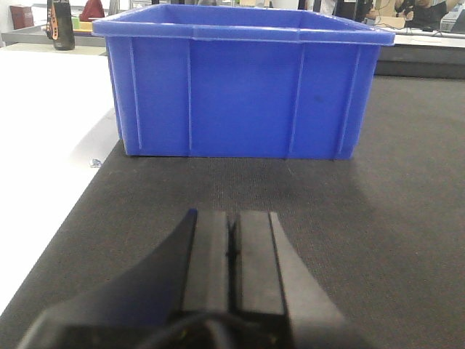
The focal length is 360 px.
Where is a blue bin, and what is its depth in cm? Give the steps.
Position in the image: (240, 87)
Endpoints: (110, 79), (371, 84)
Size in pixels = √((371 - 110)² + (84 - 79)²) = 261 px
Real size ≈ 32.3 cm
Distance from the camera = focal length · real size / size in pixels = 360 · 32.3 / 261 = 44.6 cm
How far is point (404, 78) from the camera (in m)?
1.039
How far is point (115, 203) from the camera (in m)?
0.382
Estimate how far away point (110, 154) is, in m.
0.491
